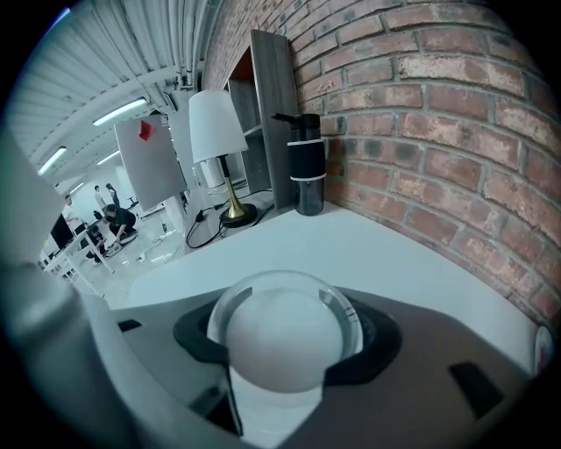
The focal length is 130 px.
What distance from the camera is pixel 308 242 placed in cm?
27.5

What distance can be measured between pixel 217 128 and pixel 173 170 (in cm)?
134.0

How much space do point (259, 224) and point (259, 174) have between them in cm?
37.2

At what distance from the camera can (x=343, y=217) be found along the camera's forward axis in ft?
1.094

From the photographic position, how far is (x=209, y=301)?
0.215ft

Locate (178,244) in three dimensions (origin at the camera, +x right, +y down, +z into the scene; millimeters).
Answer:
(-1560, 322, 1681)

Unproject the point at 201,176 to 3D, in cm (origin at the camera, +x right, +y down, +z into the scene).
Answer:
(-63.6, -36.2, 91.5)

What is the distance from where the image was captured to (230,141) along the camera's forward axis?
280 millimetres

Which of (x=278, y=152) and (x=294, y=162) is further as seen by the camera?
(x=278, y=152)

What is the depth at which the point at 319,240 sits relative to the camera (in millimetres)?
275

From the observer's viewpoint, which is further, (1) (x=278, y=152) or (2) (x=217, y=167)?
(2) (x=217, y=167)

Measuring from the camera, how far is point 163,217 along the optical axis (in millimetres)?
2659

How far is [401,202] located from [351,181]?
0.440ft

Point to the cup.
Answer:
[285,338]

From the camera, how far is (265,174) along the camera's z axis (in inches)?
25.51

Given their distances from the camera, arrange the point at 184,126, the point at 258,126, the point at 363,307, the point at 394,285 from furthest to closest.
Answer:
the point at 184,126 > the point at 258,126 > the point at 394,285 > the point at 363,307

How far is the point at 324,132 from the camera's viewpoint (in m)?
0.324

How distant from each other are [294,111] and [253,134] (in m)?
0.179
